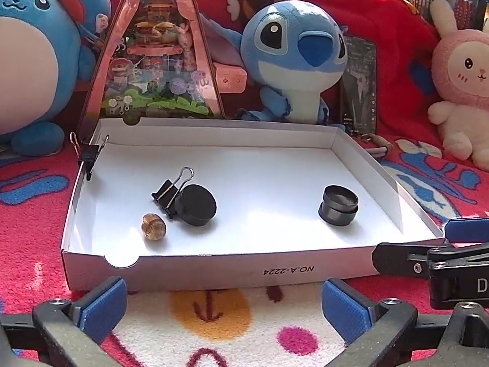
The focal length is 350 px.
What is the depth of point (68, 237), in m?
0.213
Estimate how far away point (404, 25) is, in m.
0.499
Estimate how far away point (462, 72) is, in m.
0.483
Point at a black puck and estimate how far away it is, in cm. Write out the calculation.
Location: (337, 208)
Edge pixels: (322, 201), (357, 211)
Size in the image = √((357 − 322)² + (211 − 201)²) = 36 px
Real size ≈ 3.4 cm
Depth = focal length × real size ÷ size in the image = 350 × 3.4 ÷ 36 = 33.1 cm
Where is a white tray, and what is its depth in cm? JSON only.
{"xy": [266, 174], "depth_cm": 37.9}
